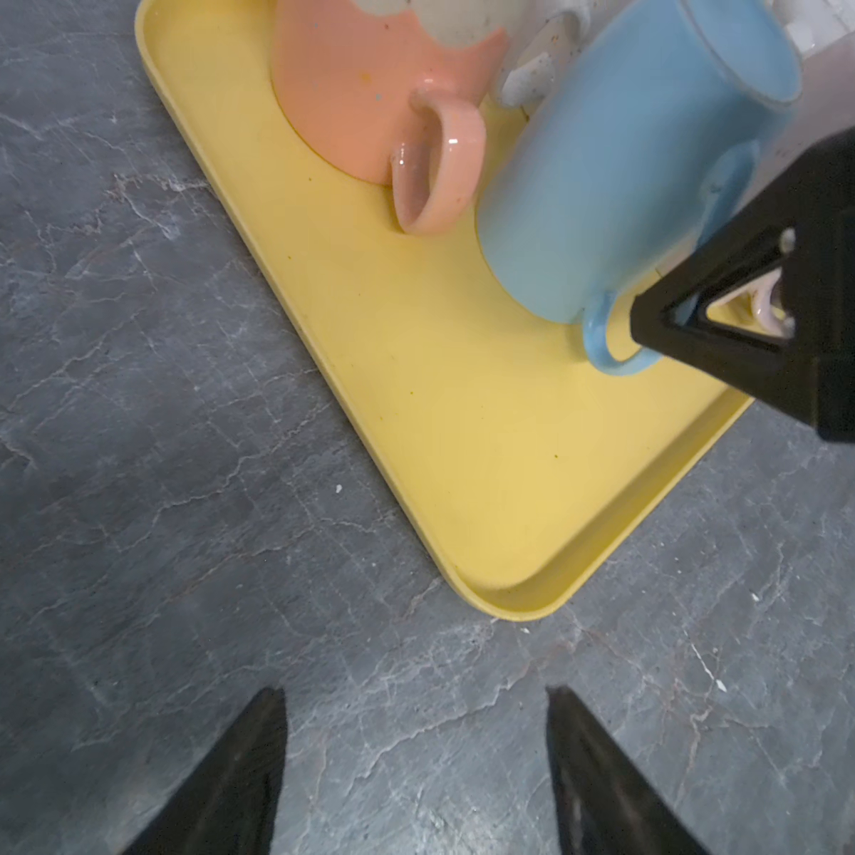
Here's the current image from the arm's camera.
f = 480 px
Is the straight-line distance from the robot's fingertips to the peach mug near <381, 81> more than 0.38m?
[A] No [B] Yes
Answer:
[A]
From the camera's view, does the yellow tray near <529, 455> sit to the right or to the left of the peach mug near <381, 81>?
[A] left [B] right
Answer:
[B]
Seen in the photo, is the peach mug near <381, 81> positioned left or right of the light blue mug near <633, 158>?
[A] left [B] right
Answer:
[A]
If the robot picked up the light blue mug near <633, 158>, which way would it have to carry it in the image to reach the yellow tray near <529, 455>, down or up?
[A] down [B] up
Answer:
[A]
